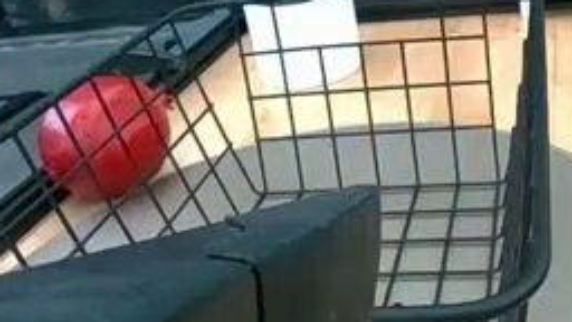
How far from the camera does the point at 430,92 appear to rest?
0.61m

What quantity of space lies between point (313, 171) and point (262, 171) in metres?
0.04

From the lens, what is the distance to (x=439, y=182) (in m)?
0.47

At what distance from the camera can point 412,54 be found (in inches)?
26.97

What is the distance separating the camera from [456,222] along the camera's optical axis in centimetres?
42.5

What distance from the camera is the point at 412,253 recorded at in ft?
1.33

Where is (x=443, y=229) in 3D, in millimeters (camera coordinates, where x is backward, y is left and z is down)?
(-421, -93, 41)

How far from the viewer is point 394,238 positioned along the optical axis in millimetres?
425

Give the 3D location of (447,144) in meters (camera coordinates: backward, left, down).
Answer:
(-0.518, -0.118, -0.011)

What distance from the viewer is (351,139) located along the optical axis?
551 millimetres

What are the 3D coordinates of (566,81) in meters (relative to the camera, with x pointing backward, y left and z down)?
(-0.554, -0.226, -0.063)

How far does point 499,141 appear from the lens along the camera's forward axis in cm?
50.3

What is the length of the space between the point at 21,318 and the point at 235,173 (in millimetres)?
486

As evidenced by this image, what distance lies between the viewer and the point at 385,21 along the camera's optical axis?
0.77 metres

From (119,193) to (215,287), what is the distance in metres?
0.47

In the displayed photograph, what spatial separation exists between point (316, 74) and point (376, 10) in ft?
0.60
